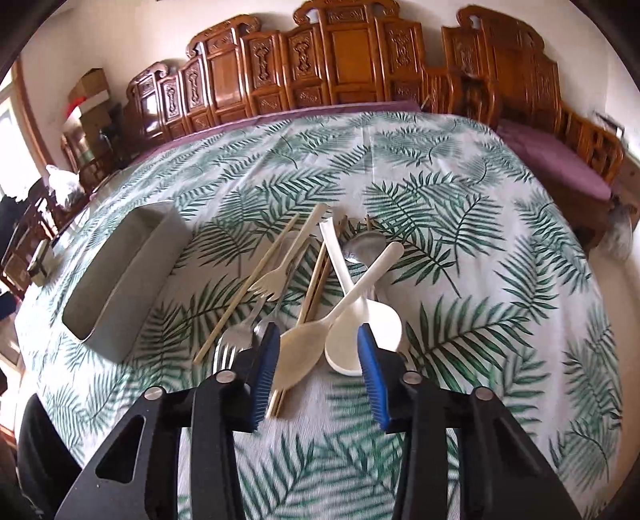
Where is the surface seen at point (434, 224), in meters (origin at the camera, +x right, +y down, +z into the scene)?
(0.124, -0.049, 0.242)

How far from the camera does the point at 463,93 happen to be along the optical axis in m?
0.445

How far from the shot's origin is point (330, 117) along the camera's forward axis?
20.69 inches

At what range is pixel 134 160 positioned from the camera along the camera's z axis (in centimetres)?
127.3

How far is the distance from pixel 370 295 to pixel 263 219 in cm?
16.8

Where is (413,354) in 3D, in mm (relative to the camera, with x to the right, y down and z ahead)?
(69, 61, 163)

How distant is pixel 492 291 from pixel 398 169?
22.1cm

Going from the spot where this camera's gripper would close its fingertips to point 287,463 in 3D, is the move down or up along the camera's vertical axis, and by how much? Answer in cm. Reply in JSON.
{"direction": "down", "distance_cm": 9.2}

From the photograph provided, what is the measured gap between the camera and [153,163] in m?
0.627

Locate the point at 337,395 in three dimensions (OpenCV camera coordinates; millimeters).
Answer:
(13, 86, 155)

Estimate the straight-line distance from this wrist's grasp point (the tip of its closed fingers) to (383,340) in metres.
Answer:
0.050

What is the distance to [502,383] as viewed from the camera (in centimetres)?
13.1

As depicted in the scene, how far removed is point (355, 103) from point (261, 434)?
126.3 cm

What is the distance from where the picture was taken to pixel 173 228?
0.851 feet

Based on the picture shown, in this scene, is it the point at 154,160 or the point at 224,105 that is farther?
the point at 224,105

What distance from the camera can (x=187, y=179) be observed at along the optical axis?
44.0 cm

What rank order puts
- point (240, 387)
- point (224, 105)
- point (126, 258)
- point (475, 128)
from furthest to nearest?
point (224, 105) > point (475, 128) > point (126, 258) > point (240, 387)

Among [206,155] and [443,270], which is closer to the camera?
[443,270]

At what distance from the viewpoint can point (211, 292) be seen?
0.760 ft

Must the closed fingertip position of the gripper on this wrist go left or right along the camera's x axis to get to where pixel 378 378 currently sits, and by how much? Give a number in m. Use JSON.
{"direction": "right", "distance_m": 0.020}

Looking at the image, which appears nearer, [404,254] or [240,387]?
[240,387]

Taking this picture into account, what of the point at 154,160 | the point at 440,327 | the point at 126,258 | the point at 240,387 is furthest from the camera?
the point at 154,160

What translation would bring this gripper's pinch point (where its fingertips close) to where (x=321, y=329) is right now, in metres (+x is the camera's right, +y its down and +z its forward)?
(0.001, 0.007, 0.048)

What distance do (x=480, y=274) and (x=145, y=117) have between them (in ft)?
6.879

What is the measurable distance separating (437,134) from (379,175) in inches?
8.89

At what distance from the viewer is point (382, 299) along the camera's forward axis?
7.76 inches

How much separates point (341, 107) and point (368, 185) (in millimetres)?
887
